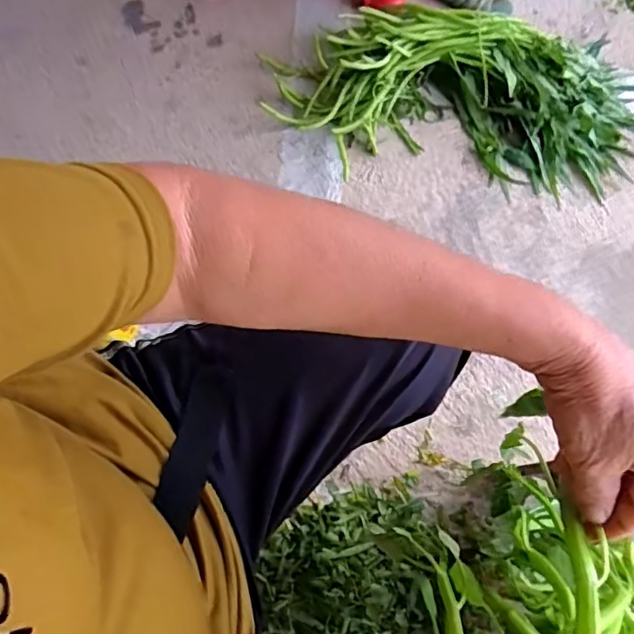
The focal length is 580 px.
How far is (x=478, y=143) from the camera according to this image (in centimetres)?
104.2

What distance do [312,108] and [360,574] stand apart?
31.50 inches

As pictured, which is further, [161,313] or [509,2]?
[509,2]

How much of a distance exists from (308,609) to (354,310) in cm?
66.3

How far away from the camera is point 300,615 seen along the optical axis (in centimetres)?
81.3

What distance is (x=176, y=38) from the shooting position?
3.827 feet

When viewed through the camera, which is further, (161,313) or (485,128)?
(485,128)

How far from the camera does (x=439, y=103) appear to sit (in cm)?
111.8

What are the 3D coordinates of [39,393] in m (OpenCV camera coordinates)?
(-0.209, 0.058, 0.441)

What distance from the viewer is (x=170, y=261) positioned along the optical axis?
0.878 feet

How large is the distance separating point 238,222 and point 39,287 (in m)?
0.088

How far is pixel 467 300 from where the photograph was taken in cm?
27.5

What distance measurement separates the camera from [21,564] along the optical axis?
0.760ft

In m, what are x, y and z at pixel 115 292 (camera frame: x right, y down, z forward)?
(-0.086, -0.010, 0.251)

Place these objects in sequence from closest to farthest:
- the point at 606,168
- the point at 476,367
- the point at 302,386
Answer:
the point at 302,386 → the point at 476,367 → the point at 606,168

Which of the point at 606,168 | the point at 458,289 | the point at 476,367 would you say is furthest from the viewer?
the point at 606,168

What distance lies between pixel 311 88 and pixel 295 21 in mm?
139

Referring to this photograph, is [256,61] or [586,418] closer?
[586,418]

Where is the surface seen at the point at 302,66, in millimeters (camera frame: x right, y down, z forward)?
(-26, -473, 1104)

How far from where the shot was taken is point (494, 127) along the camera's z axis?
3.507 ft

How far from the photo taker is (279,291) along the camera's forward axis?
0.291 m

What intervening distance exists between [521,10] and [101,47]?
845mm

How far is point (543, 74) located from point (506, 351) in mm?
916
